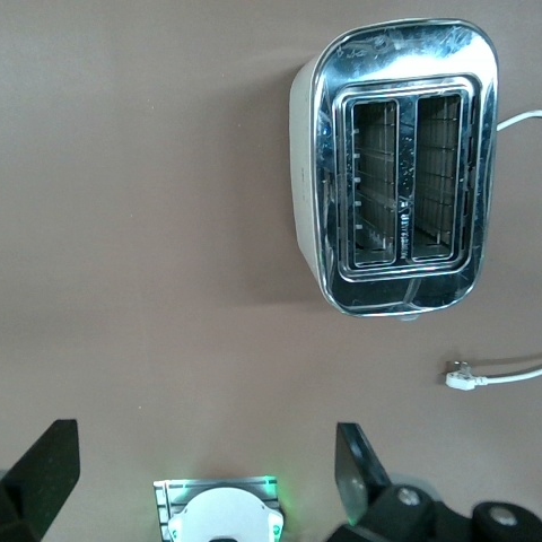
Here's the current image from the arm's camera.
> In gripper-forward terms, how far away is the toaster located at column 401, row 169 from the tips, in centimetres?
22.0
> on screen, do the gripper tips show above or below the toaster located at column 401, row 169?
below
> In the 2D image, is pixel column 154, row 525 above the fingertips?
no
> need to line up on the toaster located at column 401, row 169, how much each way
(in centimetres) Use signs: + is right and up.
[+15.0, +12.2]
